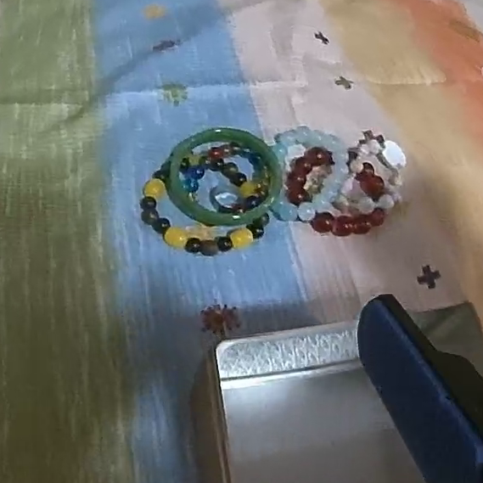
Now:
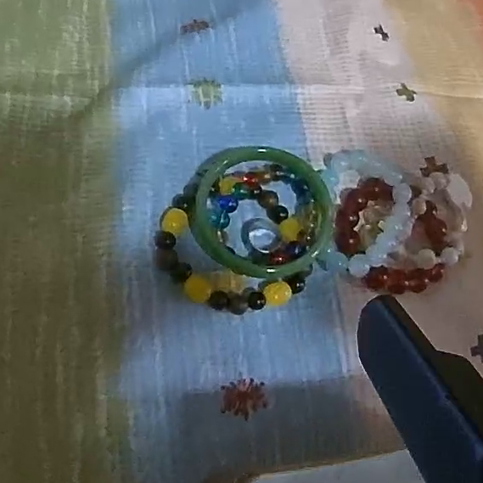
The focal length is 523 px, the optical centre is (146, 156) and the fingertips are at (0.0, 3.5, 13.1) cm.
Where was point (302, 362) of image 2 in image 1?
[266, 290]
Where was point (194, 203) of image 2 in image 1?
[169, 175]
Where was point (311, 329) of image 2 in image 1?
[272, 265]
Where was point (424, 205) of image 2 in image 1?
[361, 165]
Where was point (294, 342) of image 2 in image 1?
[258, 275]
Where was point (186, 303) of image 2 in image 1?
[167, 248]
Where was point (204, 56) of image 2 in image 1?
[171, 66]
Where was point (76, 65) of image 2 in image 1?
[69, 81]
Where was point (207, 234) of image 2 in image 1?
[182, 197]
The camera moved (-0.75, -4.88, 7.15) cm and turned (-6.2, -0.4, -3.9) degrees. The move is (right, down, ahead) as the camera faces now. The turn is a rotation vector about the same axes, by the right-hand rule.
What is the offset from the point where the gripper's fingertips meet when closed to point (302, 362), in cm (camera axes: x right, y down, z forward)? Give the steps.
Same point in image 1: (266, 290)
Lens distortion: too large to triangulate
Depth ≈ 23.3 cm
Right of the camera ≈ 7.6 cm
Down from the camera ≈ 10.0 cm
Offset = (right, down, depth) − fingertips = (7.6, 10.0, 23.3) − (0.0, 3.5, 13.1) = (7.6, 6.5, 10.2) cm
Between the fingers? no
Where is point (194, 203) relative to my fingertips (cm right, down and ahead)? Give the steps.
Same point in image 1: (169, 175)
Lens distortion: small
With the camera's turn undone = (169, 175) rotated by (6.2, 0.4, 3.9) degrees = (173, 120)
Parallax in y = 120 − 203 = -83 px
Pixels from centre = 120 − 156 = -36 px
Depth = (focal length × move down − pixels from centre × move ahead) ÷ parallax = (523 × (-4.88) − (-36) × 7.15) ÷ (-83) = (-2552.24 − (-257.4)) ÷ (-83) = -2294.84 ÷ (-83) = 27.6 cm
Right of the camera = (x − centre x) × depth ÷ focal length = (194 − 146) × 27.6 ÷ 523 = 2.5 cm
Down from the camera = (y − centre y) × depth ÷ focal length = (203 − 156) × 27.6 ÷ 523 = 2.5 cm
Offset = (right, down, depth) − fingertips = (2.5, 2.5, 27.6) − (0.0, 3.5, 13.1) = (2.5, -1.0, 14.5) cm
Between the fingers? no
